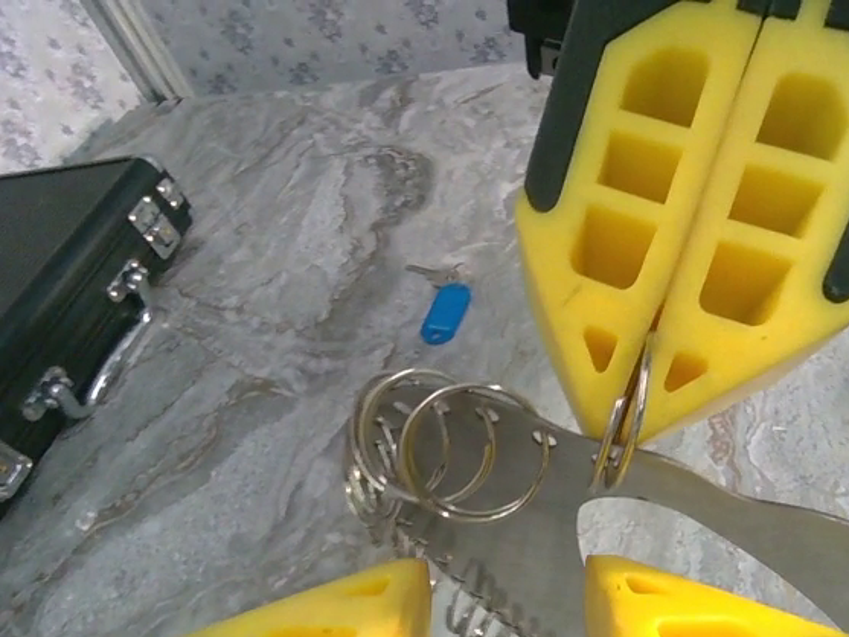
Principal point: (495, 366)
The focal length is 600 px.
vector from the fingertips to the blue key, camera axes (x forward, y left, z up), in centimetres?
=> (27.7, 3.0, 7.1)
